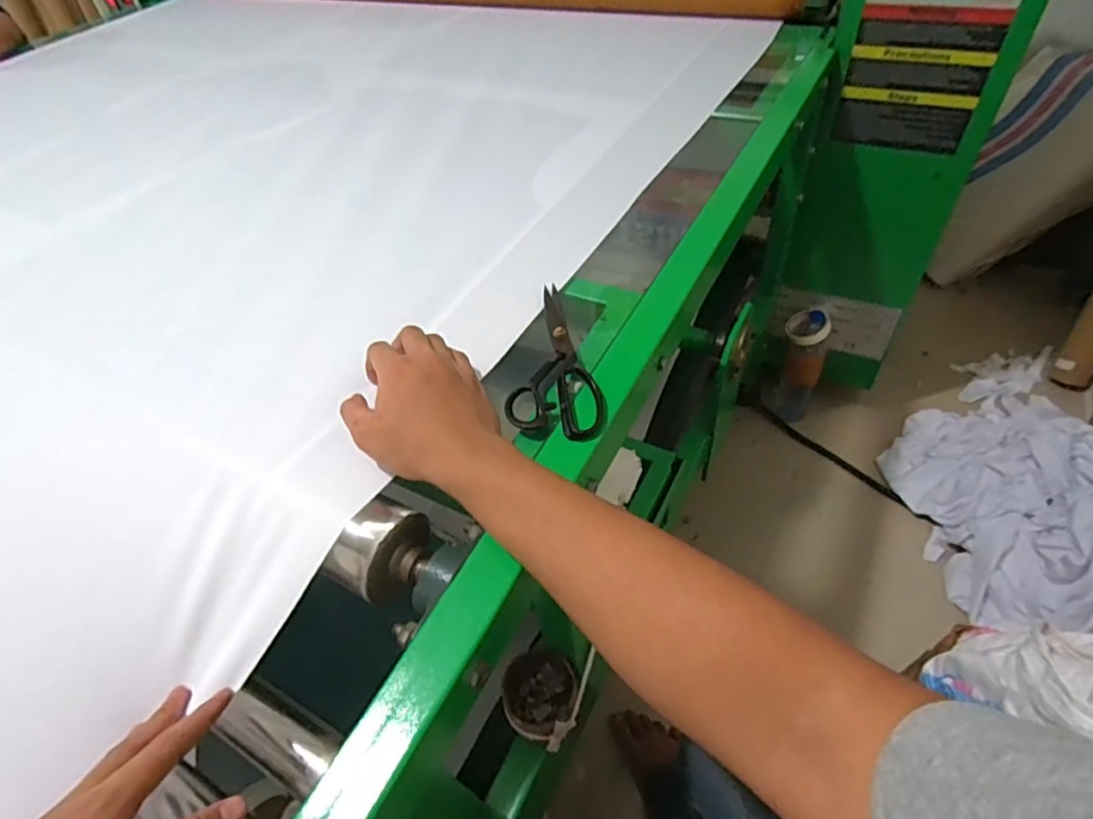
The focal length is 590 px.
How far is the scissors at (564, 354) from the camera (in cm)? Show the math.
Edge pixels: (544, 287), (543, 429)
Real size parallel to the image plane ~ 13.1 cm
Size in the image = sqrt((544 - 543)**2 + (429 - 287)**2) = 142 px
Depth = focal length * real size / size in the image = 590 * 13.1 / 142 = 54.4 cm
